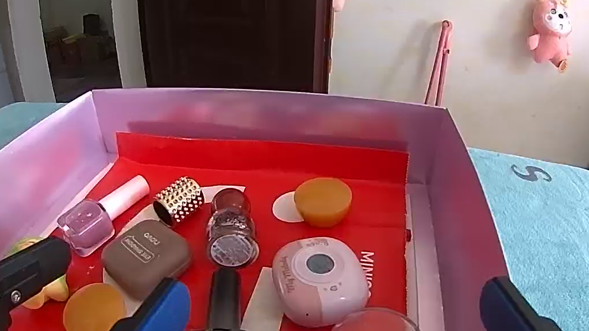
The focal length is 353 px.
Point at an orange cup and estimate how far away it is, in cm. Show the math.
Location: (323, 201)
Edge pixels: (294, 202), (352, 202)
Size in pixels = 352 − 294 = 58 px
Real size ≈ 3.6 cm
Distance from the camera = focal length × real size ÷ size in pixels = 353 × 3.6 ÷ 58 = 21.9 cm
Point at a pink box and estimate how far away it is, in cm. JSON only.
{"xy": [470, 217], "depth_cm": 16.0}
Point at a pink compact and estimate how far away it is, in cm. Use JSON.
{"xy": [321, 280], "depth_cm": 16.0}
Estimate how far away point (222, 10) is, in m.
0.91
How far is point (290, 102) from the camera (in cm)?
24.6
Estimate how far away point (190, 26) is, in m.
0.99
